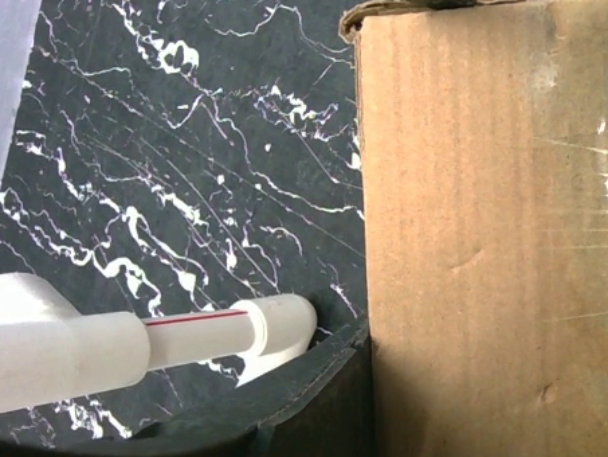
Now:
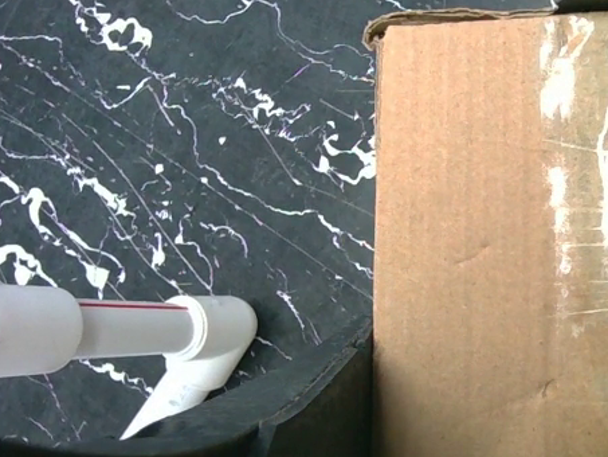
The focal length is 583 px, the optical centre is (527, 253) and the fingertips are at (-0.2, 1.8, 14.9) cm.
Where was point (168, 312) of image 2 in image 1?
[229, 318]
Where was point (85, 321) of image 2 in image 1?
[152, 339]
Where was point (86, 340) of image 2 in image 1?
[156, 354]
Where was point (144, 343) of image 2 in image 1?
[210, 348]
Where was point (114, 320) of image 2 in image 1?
[180, 333]
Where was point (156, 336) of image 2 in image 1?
[220, 341]
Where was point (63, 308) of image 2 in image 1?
[131, 330]
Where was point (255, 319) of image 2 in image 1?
[314, 312]
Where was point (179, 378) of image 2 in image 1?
[255, 370]
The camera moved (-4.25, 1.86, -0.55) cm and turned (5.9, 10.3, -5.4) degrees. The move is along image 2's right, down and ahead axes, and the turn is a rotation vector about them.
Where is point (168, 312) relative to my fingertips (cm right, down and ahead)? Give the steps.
Match in image 1: (229, 318)
Lens distortion: small
Corrected for the turn = (229, 318) rotated by (-5.9, -10.3, 5.4) degrees = (67, 354)
Shift in x = 67 - 168 = -101 px
Pixels from centre = 67 - 527 = -460 px
Depth = (focal length * move right - pixels from centre * move ahead) / shift = (583 * (-4.25) - (-460) * (-0.55)) / (-101) = (-2477.75 - 253) / (-101) = -2730.75 / (-101) = 27.0 cm
Right of the camera: about -16.8 cm
Down from the camera: about 2.8 cm
From the fingertips = (right, down, depth) - fingertips = (-16.8, 2.8, 27.0) - (-0.2, 1.8, 14.9) = (-16.6, 1.0, 12.1) cm
Is that point where the fingertips would close? no
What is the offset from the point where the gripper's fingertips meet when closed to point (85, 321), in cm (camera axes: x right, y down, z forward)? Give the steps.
Match in image 1: (152, 339)
Lens distortion: small
Corrected for the turn = (152, 339) rotated by (-5.9, -10.3, 5.4) degrees = (-39, 372)
Shift in x = -39 - 85 = -124 px
Pixels from centre = -39 - 527 = -566 px
Depth = (focal length * move right - pixels from centre * move ahead) / shift = (583 * (-4.25) - (-566) * (-0.55)) / (-124) = (-2477.75 - 311.3) / (-124) = -2789.05 / (-124) = 22.5 cm
Right of the camera: about -17.4 cm
Down from the camera: about 2.7 cm
From the fingertips = (right, down, depth) - fingertips = (-17.4, 2.7, 22.5) - (-0.2, 1.8, 14.9) = (-17.2, 0.9, 7.6) cm
Is that point where the fingertips would close? no
